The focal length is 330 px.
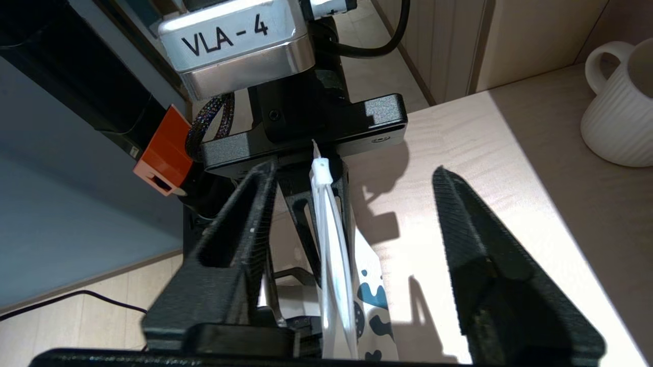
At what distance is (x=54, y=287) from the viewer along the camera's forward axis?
129.0 centimetres

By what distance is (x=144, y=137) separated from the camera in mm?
385

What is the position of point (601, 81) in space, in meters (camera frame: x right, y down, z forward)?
(0.292, -0.109, 0.349)

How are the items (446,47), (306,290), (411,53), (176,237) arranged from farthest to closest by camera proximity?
1. (411,53)
2. (176,237)
3. (446,47)
4. (306,290)

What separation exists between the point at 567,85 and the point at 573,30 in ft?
0.208

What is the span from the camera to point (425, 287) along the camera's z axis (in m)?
0.333

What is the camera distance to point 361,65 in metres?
1.595

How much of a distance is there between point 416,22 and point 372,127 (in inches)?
46.55

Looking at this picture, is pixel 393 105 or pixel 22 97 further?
pixel 22 97

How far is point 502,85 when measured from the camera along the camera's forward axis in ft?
1.361

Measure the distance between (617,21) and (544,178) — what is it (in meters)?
0.181

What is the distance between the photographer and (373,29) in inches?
65.69

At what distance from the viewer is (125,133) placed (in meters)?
0.367

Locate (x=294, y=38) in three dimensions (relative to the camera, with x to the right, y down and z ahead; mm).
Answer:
(-14, -58, 131)

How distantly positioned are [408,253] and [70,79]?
367 mm

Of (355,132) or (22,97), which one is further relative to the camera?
(22,97)

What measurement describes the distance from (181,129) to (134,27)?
1.354 m

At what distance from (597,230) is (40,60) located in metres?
0.534

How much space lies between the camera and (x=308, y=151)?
0.639 ft

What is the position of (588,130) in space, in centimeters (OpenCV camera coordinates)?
(27.7, -5.6, 34.7)

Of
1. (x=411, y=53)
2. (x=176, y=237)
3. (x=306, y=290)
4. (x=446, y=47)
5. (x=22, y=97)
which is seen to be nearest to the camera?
(x=22, y=97)

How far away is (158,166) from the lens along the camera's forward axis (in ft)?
1.370

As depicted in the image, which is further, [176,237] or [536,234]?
[176,237]
